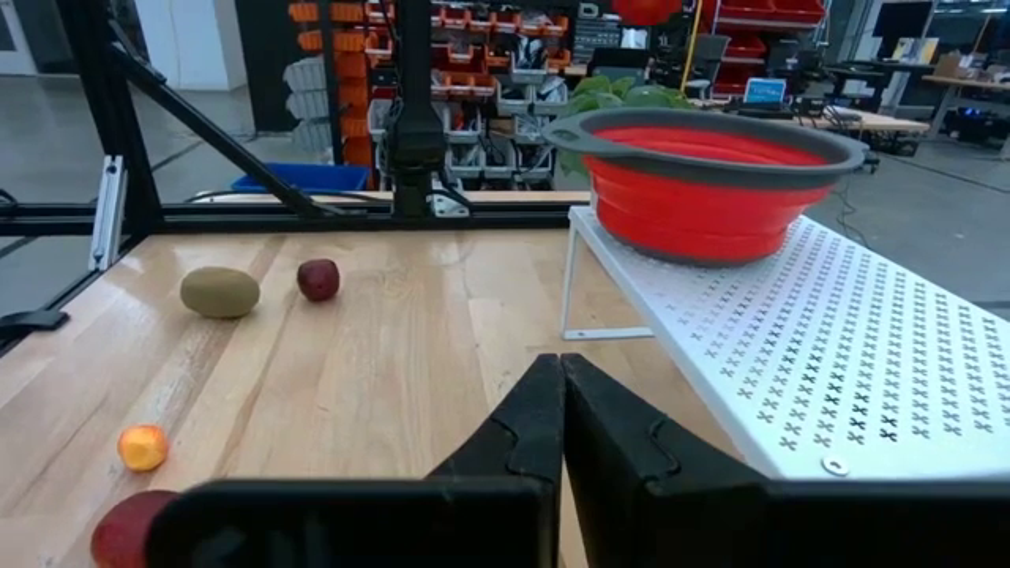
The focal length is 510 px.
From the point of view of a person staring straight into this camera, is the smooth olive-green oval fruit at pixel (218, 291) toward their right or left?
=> right
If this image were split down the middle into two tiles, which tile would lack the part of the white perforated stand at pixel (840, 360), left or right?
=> left
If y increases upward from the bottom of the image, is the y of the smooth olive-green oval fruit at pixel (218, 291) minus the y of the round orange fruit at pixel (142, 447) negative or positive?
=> positive
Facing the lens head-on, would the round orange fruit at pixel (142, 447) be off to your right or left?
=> right
